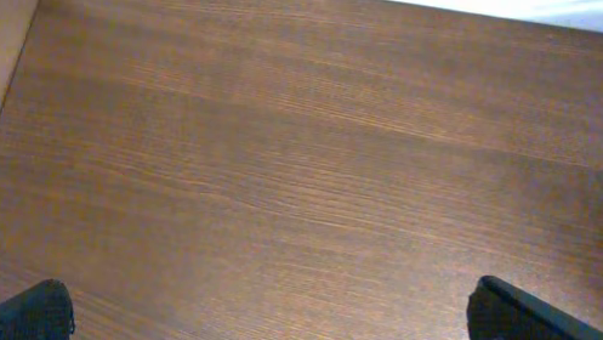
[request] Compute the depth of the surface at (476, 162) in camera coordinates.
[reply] 15.8 in
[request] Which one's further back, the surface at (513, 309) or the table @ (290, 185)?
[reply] the table @ (290, 185)
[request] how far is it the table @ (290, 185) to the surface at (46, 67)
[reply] 11.8 in
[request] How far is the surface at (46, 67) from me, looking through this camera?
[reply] 16.4 in
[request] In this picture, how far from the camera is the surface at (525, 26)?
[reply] 16.9 in
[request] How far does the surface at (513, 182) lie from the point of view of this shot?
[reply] 15.7 in
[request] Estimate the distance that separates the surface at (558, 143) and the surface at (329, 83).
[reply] 9.3 in
